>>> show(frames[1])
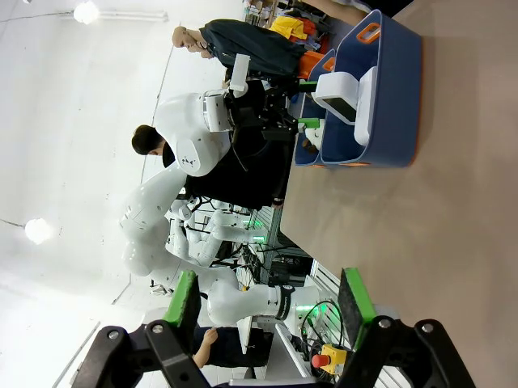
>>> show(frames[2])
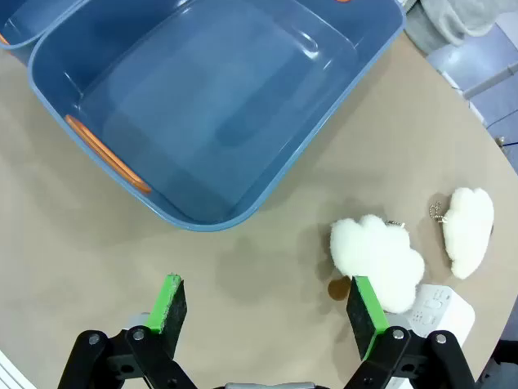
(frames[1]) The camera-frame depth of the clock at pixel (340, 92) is 46.3 centimetres.
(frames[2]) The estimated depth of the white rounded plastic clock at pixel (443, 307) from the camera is 21.0 centimetres.
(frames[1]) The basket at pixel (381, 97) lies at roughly 39.1 centimetres from the camera.
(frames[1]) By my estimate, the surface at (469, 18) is 28.7 centimetres from the camera.
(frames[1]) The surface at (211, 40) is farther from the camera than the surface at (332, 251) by 119.4 centimetres.
